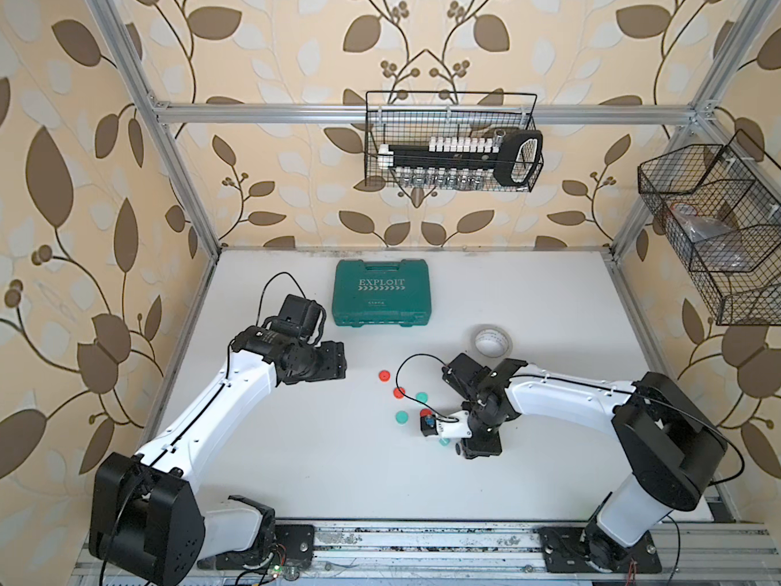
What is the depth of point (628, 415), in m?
0.473
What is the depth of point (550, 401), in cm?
58.2
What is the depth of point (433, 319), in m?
1.075
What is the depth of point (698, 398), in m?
0.954
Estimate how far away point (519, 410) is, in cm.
63.4
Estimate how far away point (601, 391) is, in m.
0.525
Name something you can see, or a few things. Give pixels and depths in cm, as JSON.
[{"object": "aluminium base rail", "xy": [713, 567], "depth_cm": 74.4}, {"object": "green plastic tool case", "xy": [399, 293], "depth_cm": 107.5}]
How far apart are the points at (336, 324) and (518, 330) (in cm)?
44.4
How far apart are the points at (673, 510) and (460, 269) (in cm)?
77.2
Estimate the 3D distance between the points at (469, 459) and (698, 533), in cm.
43.0
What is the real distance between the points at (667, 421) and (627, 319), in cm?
62.5
